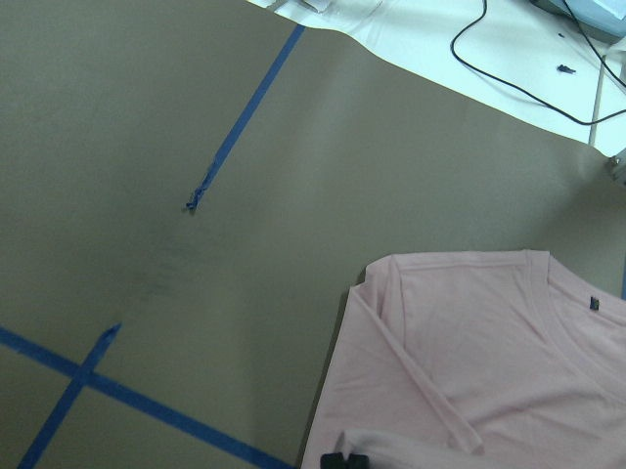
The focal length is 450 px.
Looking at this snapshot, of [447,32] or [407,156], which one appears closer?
[407,156]

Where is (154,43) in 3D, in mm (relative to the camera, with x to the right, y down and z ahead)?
(-161, -196, 458)

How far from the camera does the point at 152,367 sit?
33.5cm

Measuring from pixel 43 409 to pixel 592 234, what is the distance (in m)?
0.494

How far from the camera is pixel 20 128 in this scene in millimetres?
398

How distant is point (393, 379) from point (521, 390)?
10.8cm

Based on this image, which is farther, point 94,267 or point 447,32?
point 447,32

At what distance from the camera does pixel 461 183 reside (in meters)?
0.446

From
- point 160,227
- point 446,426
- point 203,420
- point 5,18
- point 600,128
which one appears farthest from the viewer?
point 600,128

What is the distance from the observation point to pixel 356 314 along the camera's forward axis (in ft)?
1.228

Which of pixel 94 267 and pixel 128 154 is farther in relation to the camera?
pixel 128 154

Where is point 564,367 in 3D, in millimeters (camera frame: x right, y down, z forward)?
(212, 111, 384)

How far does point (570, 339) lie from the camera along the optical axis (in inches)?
15.55

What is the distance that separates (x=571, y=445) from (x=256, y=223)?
31.1 centimetres

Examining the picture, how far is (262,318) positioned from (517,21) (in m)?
0.653

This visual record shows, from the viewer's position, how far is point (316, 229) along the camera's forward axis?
0.402 meters

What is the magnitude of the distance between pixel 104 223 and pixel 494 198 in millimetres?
357

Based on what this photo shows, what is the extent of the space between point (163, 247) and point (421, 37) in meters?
0.509

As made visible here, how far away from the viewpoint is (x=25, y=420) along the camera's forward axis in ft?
1.014

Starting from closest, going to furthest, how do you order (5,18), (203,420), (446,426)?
1. (203,420)
2. (446,426)
3. (5,18)

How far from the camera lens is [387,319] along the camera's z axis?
376 millimetres

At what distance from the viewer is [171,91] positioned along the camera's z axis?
1.437ft

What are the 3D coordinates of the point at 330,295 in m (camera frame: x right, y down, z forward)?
(0.014, 0.049, 0.378)
